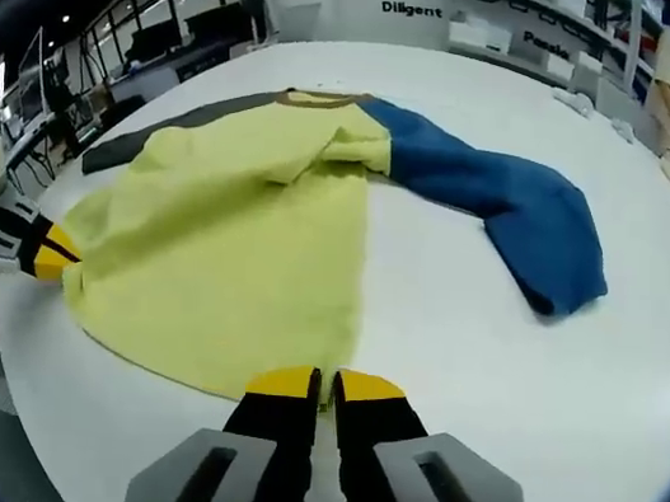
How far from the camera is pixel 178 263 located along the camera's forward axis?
15.9cm

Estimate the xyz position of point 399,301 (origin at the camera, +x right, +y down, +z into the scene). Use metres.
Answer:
(0.036, 0.028, 0.145)

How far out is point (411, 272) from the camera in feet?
0.514

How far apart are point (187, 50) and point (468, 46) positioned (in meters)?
2.304

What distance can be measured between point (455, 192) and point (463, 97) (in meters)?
0.298

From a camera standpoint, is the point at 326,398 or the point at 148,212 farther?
the point at 148,212

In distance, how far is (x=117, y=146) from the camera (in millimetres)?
316

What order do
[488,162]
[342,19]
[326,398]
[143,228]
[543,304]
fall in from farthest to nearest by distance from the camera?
[342,19] → [488,162] → [143,228] → [543,304] → [326,398]

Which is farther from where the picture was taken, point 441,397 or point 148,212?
point 148,212

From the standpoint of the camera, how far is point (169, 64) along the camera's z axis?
52.94 inches

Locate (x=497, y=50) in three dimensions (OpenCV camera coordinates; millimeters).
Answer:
(1234, -1467, 1290)

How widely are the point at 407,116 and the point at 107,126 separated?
2793mm

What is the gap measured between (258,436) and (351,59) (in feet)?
2.302

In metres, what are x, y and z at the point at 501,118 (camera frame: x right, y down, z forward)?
(0.251, -0.194, 0.308)

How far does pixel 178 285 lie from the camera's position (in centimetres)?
14.9

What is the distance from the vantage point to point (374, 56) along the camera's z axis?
0.551 m

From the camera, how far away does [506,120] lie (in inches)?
12.16

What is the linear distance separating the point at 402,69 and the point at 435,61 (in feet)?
0.634

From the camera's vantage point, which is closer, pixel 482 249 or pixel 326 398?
pixel 326 398

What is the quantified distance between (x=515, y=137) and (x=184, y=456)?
1.343 ft

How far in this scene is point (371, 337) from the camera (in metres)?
0.133

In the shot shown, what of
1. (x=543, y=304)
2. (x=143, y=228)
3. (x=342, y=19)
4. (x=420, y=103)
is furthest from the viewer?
(x=342, y=19)

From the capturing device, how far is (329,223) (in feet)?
0.587
